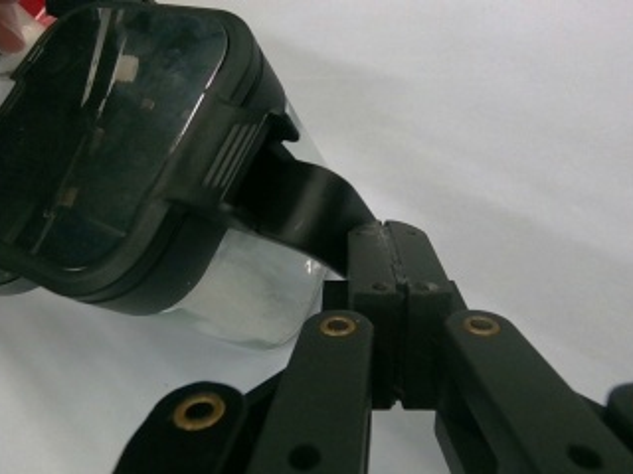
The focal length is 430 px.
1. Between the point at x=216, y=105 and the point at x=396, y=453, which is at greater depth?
point at x=396, y=453
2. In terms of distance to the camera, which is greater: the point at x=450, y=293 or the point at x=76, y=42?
point at x=76, y=42
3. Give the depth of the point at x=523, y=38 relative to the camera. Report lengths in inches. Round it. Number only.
7
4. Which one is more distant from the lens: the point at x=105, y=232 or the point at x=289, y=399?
point at x=105, y=232
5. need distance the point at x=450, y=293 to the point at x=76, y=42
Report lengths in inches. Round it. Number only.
5
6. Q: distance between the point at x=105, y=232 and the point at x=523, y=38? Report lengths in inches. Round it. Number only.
7
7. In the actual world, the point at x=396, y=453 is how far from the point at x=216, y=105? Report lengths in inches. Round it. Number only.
4
